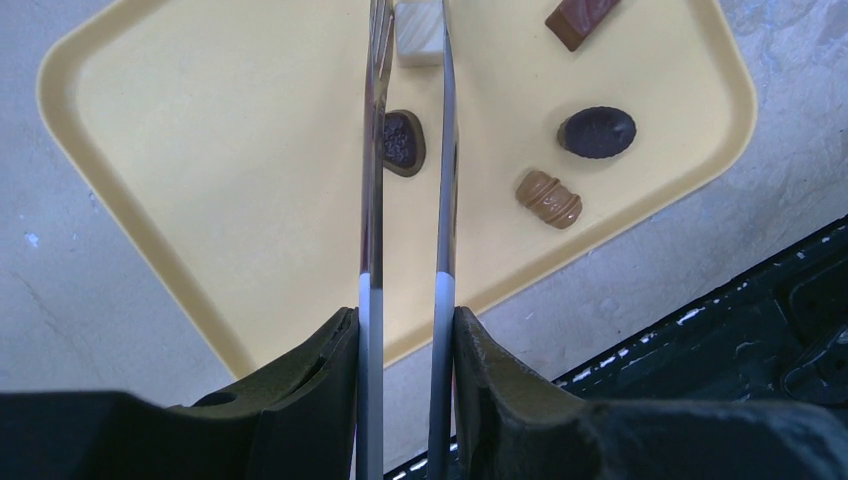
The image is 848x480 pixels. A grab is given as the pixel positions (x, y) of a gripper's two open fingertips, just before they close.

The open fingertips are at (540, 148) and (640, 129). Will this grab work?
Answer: Yes

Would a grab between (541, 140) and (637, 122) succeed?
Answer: Yes

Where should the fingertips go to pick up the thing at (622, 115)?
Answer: [[587, 178], [592, 88]]

